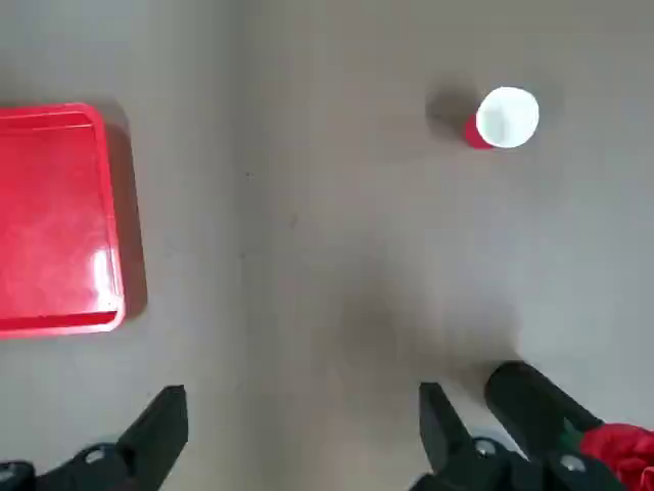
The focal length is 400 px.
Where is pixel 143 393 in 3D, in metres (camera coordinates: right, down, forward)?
(-0.292, 0.231, 0.622)

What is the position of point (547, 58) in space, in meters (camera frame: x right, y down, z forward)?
(0.312, -0.268, 0.559)

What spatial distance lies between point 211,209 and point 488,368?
0.487 meters

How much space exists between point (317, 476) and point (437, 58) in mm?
662

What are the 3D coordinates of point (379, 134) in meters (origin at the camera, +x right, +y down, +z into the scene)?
(0.074, -0.164, 0.574)

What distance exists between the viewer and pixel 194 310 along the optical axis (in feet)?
1.989

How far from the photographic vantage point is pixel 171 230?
1.951 feet

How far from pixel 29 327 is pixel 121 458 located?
2.105 ft

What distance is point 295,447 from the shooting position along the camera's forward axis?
0.624 m

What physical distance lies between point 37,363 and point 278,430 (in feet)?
1.300

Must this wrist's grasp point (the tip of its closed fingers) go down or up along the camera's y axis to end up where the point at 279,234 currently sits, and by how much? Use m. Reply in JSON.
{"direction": "up", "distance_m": 0.073}

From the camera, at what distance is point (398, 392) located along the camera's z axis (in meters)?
0.612

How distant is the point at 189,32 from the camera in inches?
22.29

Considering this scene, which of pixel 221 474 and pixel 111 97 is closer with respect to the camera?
pixel 111 97

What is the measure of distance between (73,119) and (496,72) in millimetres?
613

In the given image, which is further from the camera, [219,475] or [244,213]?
[219,475]

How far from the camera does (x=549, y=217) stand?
58.0cm

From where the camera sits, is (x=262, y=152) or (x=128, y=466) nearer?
(x=128, y=466)

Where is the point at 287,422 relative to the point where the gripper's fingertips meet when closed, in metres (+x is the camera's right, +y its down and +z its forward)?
(-0.056, 0.222, 0.465)

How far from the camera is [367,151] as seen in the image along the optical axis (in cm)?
57.7

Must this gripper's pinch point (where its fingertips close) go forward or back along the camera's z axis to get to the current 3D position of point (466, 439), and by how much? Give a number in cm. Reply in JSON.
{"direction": "back", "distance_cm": 5.1}

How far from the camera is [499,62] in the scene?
56.1 cm

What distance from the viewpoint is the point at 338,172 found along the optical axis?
581 millimetres

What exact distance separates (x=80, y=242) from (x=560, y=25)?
30.32 inches

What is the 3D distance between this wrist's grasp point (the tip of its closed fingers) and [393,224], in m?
0.452
